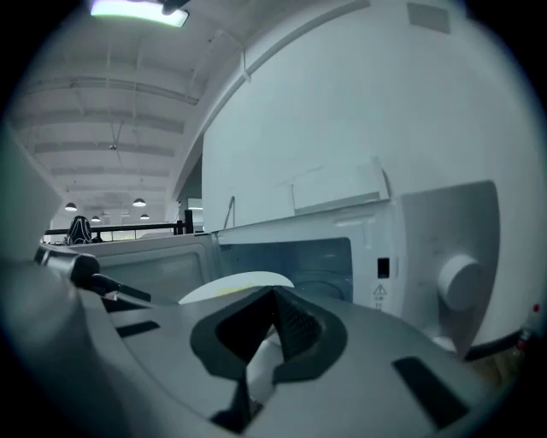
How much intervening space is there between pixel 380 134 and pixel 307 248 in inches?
19.03

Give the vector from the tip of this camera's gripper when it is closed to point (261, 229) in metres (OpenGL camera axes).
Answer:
(-0.014, 0.039, -0.094)

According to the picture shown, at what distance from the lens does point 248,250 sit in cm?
37.8

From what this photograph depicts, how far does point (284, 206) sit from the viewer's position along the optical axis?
0.609 m

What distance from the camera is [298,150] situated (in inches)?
21.49

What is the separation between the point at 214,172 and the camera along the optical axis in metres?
1.168

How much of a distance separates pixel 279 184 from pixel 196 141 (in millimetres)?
1834

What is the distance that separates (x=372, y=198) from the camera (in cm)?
33.9

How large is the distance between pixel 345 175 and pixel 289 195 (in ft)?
0.832

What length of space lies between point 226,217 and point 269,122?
706 millimetres

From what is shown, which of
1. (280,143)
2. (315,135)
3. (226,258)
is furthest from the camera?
(280,143)

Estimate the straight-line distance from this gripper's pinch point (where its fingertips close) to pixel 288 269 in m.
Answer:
0.412

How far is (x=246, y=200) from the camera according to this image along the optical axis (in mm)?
811

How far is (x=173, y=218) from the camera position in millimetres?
4373

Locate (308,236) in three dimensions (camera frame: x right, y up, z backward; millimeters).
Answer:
(41, -19, -153)

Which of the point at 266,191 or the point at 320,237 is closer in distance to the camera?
the point at 320,237

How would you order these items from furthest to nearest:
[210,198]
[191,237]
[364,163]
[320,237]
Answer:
1. [210,198]
2. [364,163]
3. [191,237]
4. [320,237]

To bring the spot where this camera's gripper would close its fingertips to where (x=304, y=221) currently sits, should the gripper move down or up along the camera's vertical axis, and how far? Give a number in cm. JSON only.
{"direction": "up", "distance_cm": 5.1}

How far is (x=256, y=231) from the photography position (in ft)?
0.678

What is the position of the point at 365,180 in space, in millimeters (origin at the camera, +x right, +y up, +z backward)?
(289, 126, -353)

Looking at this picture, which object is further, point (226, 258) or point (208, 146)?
point (208, 146)

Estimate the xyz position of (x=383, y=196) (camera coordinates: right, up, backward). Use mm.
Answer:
(326, 73, -318)

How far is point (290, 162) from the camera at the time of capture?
0.580 meters

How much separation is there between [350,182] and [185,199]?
498.8cm

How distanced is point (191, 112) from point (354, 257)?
3.579 metres

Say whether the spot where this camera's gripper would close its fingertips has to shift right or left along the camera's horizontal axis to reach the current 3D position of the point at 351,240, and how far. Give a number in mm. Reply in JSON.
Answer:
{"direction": "right", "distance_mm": 87}
